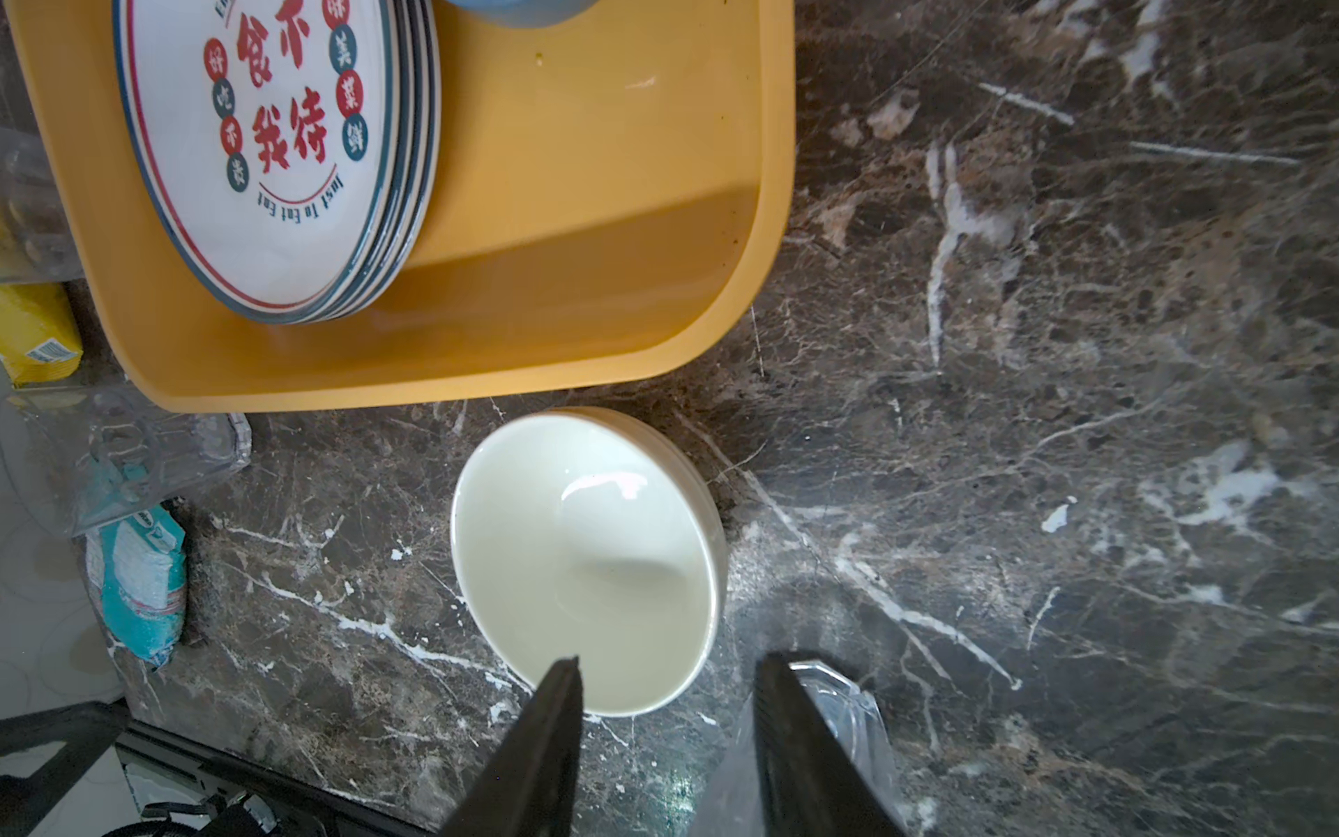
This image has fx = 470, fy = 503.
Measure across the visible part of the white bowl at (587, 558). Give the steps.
True size ≈ 11.1 cm
Opposite edges: (543, 412), (643, 713)
Size in pixels = sqrt((643 - 543)^2 + (713 - 412)^2) = 317 px
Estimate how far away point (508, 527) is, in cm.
20.6
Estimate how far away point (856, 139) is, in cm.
16.9
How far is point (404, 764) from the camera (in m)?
0.35
